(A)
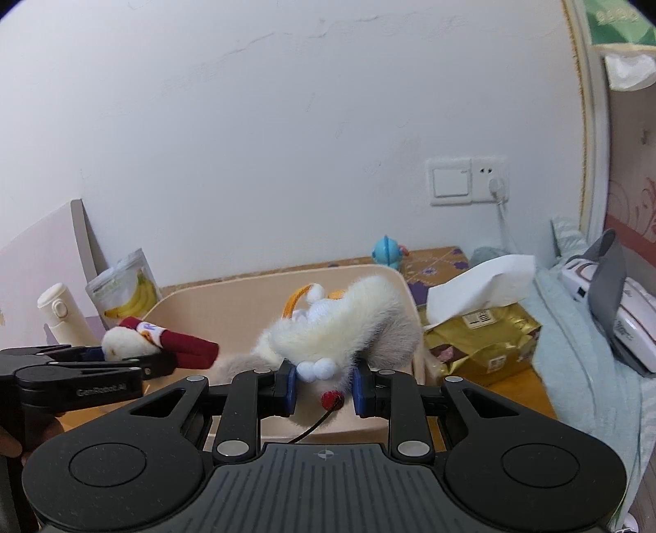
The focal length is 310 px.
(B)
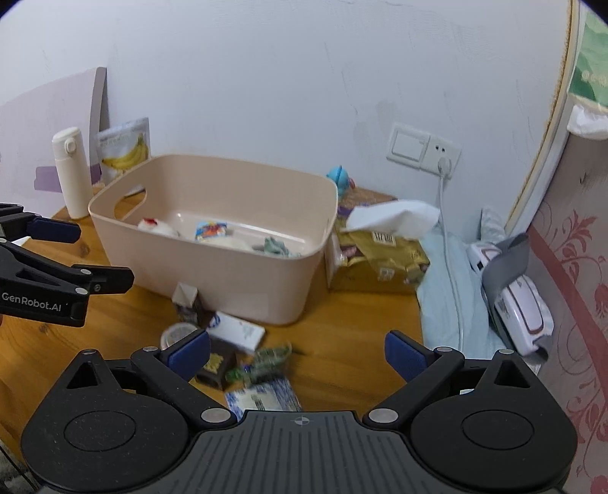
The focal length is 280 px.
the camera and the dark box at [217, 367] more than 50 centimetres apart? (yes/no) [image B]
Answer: no
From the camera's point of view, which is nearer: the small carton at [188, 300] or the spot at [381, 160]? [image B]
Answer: the small carton at [188, 300]
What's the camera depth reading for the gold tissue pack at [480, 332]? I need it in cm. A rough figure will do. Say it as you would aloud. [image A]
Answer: twenty-seven centimetres
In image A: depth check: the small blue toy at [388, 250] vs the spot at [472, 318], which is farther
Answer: the small blue toy at [388, 250]
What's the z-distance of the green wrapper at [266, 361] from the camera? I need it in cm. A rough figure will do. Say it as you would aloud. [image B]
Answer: twenty-four centimetres
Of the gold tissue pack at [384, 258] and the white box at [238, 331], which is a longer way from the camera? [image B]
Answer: the gold tissue pack
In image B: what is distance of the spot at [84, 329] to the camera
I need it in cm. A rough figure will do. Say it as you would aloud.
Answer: twenty-seven centimetres
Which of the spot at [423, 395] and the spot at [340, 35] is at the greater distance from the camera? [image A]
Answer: the spot at [340, 35]
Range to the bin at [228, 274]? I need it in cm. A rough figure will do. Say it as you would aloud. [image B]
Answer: twenty-six centimetres
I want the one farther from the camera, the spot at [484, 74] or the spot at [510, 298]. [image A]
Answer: the spot at [484, 74]
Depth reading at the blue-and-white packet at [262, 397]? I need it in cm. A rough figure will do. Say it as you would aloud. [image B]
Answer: twenty-four centimetres
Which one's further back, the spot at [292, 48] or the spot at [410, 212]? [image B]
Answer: the spot at [292, 48]
